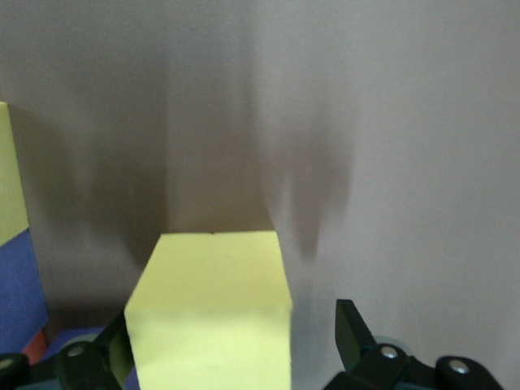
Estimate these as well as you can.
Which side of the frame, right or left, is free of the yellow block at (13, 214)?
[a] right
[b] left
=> [a]
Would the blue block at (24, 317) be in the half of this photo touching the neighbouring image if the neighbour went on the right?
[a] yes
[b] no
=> [b]
